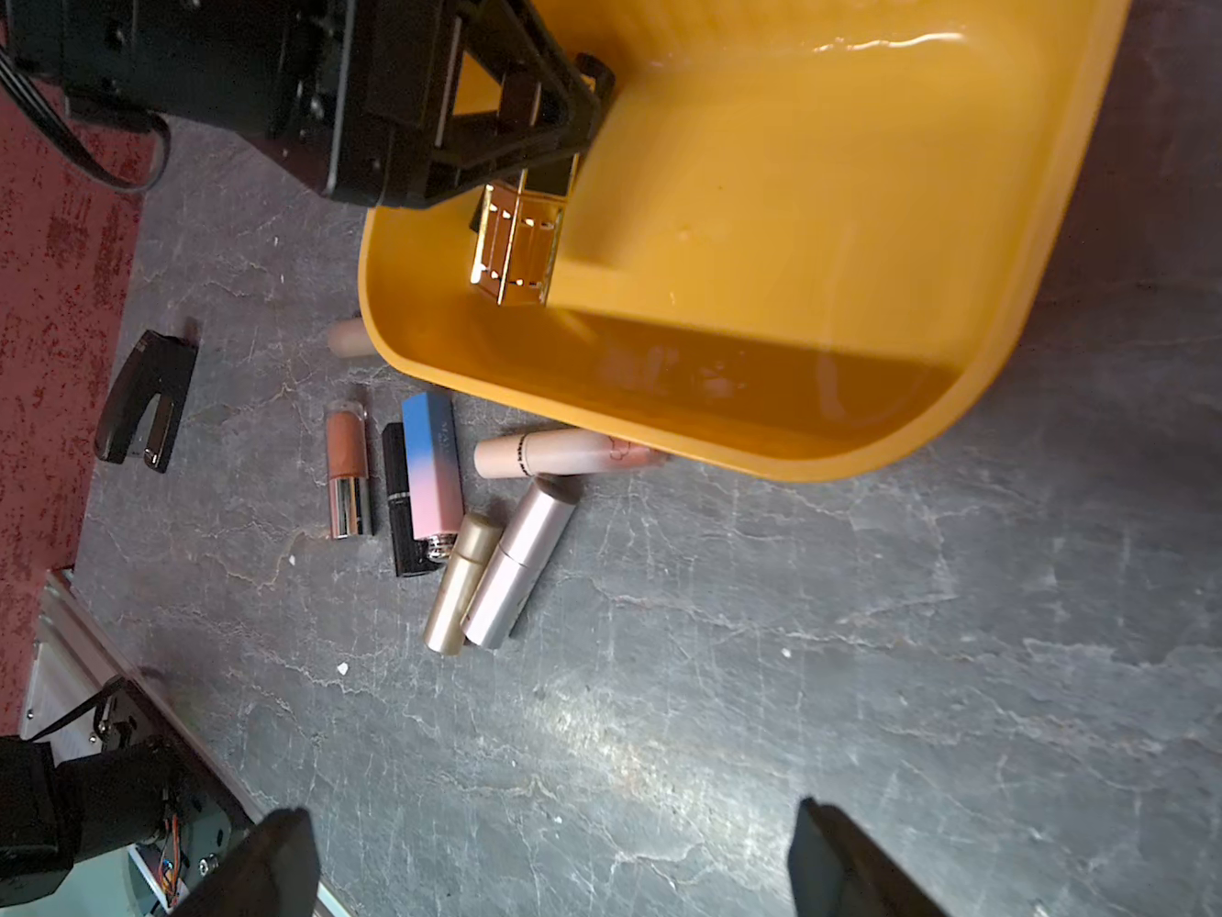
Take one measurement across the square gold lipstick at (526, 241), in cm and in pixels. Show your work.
Real size ≈ 3.1 cm
Opposite edges: (475, 231), (555, 247)
Size in the image = √((555 − 475)² + (247 − 231)²) = 82 px
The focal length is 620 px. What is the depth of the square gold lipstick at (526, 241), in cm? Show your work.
Depth = focal length × real size ÷ size in the image = 620 × 3.1 ÷ 82 = 23.4 cm
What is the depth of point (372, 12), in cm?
13.0
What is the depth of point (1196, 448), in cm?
17.0
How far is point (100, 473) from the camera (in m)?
0.586
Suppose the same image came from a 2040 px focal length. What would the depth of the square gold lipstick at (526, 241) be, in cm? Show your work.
Depth = focal length × real size ÷ size in the image = 2040 × 3.1 ÷ 82 = 77.1 cm
